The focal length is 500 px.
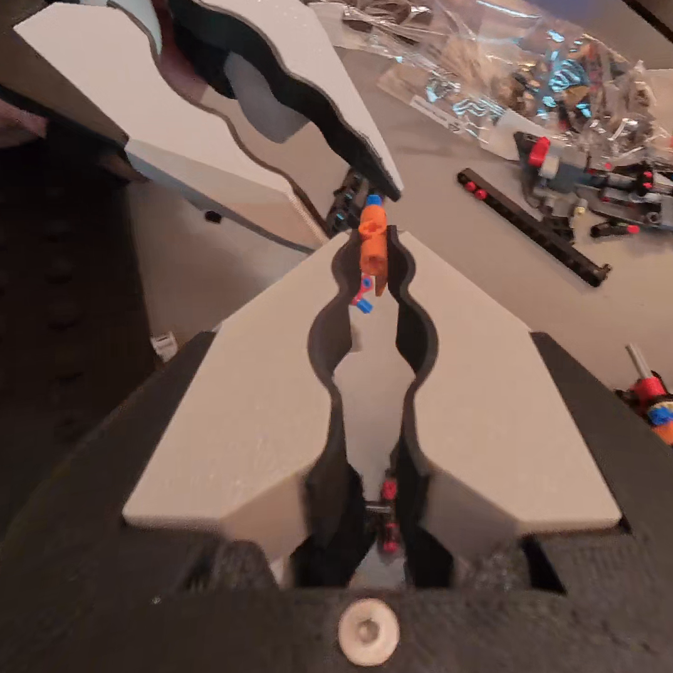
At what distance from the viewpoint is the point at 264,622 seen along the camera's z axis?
5.4cm

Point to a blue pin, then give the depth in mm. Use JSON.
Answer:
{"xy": [375, 200], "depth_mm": 141}

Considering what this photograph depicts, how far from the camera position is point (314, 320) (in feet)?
0.319

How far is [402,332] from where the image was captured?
11.1 cm

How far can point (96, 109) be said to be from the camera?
0.434 ft

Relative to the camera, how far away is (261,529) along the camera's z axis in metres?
0.070

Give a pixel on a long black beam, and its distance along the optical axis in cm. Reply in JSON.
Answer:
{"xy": [528, 229], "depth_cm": 27.6}

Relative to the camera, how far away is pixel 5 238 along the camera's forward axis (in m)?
0.210

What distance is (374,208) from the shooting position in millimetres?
139

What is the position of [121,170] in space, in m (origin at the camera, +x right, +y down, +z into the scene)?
(-0.098, -0.079, 0.235)

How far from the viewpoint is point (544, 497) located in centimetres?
6.7

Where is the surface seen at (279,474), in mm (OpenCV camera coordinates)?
(-7, 18, 72)
